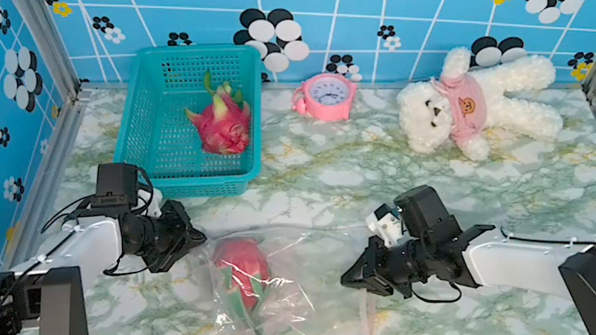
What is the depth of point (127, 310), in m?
0.906
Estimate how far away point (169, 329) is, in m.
0.887
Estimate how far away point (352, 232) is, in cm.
98.8
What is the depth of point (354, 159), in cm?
110.3
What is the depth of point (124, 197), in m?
0.750
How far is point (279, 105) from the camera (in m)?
1.184
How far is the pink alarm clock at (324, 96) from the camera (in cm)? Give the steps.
True span: about 13.8 cm
Edges: (292, 96), (356, 96)
Span in the image = 356 - 292 = 64 px
Focal length: about 550 px
Depth = focal length * true span / span in the image = 550 * 13.8 / 64 = 118.6 cm
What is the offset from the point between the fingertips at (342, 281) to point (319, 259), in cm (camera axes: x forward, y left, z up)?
5.9, 3.7, 2.3
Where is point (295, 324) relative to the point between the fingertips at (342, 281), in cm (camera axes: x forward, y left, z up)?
-5.4, 7.8, -5.1
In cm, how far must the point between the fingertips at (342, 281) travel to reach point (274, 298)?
11.7
